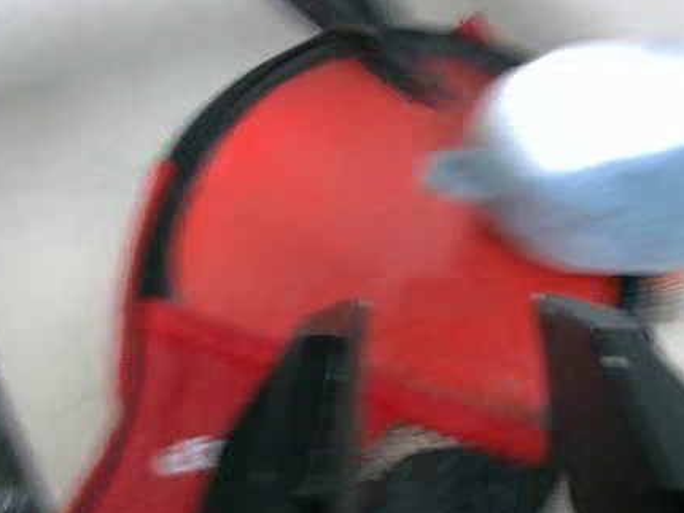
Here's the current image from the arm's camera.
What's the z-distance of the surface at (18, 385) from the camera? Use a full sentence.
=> Seen from the camera, the surface at (18, 385) lies at a depth of 0.200 m.
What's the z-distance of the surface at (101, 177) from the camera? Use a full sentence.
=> Seen from the camera, the surface at (101, 177) lies at a depth of 0.235 m.
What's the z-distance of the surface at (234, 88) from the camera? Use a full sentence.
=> Seen from the camera, the surface at (234, 88) lies at a depth of 0.232 m.
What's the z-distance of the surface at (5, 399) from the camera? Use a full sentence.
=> Seen from the camera, the surface at (5, 399) lies at a depth of 0.198 m.
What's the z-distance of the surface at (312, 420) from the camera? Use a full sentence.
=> Seen from the camera, the surface at (312, 420) lies at a depth of 0.070 m.
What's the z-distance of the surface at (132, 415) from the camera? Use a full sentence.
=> Seen from the camera, the surface at (132, 415) lies at a depth of 0.176 m.
